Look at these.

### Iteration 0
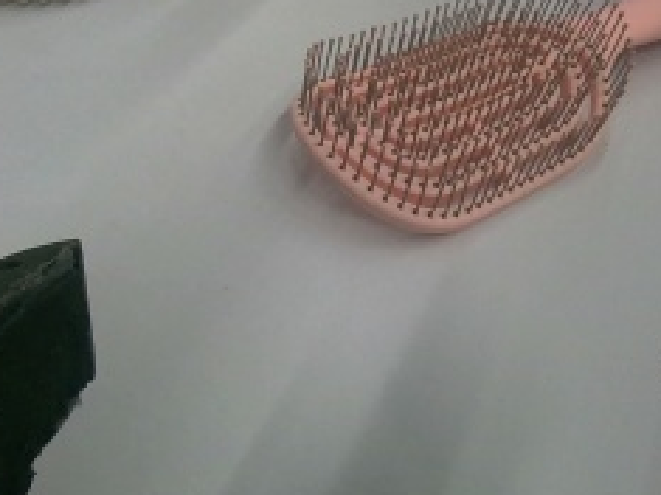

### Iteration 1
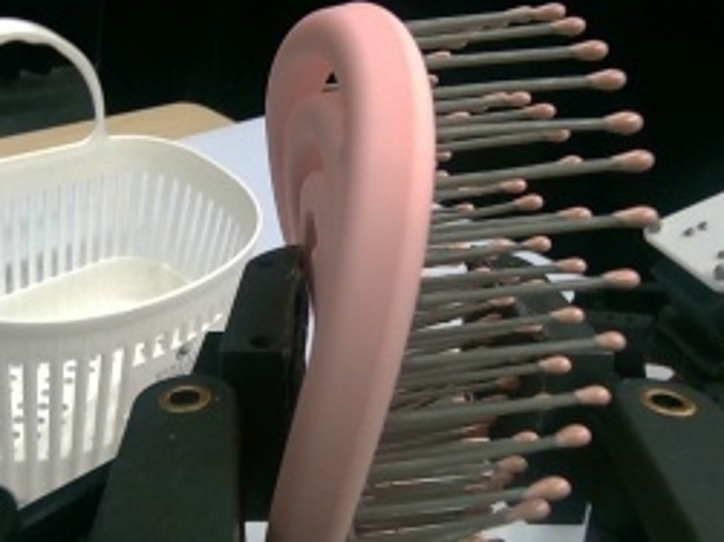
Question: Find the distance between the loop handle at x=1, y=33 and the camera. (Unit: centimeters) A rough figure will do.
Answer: 23 cm

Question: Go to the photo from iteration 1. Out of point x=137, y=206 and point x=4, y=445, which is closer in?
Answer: point x=4, y=445

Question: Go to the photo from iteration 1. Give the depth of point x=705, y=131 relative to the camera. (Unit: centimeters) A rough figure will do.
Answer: 117 cm

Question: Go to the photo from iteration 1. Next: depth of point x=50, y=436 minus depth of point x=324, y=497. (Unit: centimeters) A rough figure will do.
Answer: 16 cm

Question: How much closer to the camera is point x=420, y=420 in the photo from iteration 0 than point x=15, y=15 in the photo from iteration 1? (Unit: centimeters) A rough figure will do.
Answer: 179 cm

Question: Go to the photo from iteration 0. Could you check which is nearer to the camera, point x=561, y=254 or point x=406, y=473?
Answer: point x=406, y=473

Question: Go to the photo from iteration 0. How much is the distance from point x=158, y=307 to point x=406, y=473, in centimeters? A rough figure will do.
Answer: 8 cm

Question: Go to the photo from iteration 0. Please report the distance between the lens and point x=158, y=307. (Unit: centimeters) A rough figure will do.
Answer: 17 cm

